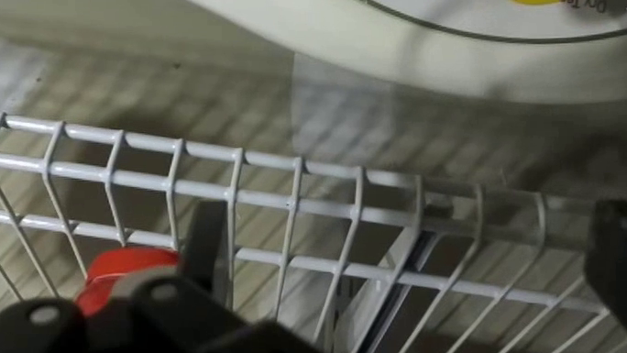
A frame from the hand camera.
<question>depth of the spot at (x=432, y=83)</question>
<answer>approximately 43 centimeters</answer>
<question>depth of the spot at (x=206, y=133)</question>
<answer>approximately 67 centimeters</answer>
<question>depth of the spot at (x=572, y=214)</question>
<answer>approximately 29 centimeters</answer>
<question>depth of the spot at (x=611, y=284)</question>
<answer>approximately 15 centimeters</answer>
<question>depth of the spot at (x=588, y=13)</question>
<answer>approximately 41 centimeters</answer>
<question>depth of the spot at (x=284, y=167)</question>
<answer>approximately 28 centimeters</answer>
